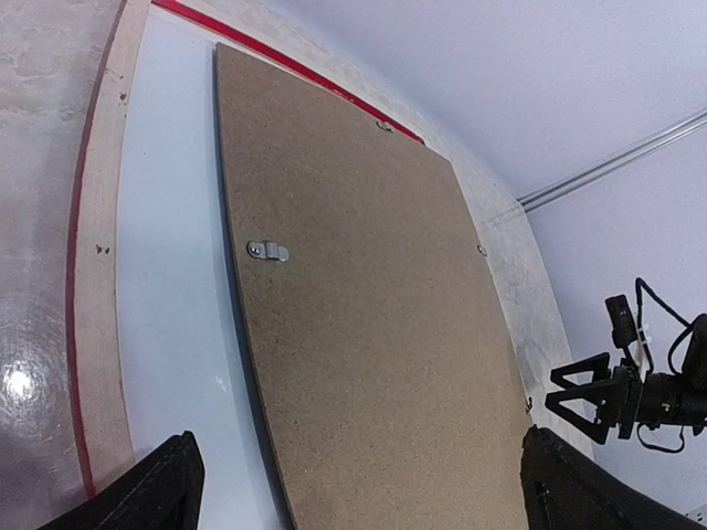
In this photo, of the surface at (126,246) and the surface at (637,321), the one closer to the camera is the surface at (126,246).
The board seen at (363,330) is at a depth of 20.8 cm.
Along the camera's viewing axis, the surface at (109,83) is 13.8 cm out.
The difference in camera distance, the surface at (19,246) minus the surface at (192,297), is -4.6 cm.
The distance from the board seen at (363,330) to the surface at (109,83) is 17.8 cm.
